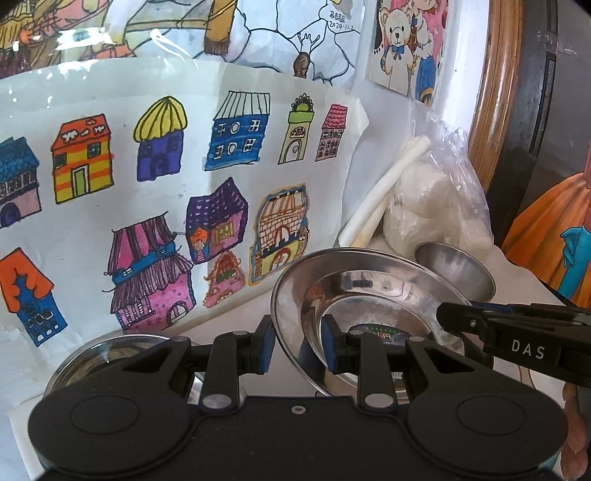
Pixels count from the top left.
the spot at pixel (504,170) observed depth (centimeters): 59.4
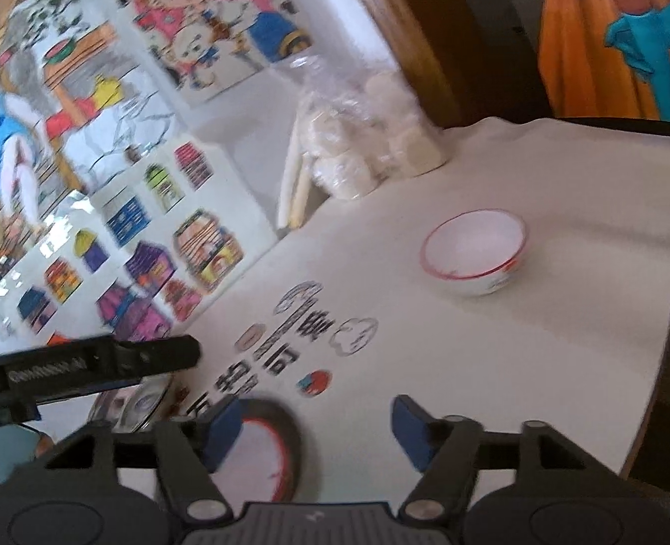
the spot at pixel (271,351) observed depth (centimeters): 36.6
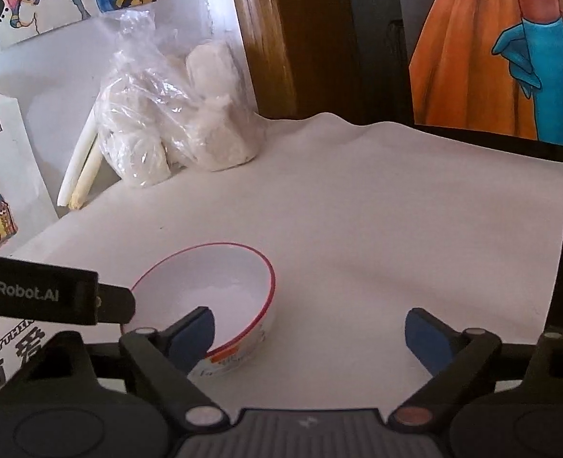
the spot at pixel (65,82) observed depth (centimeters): 38.1
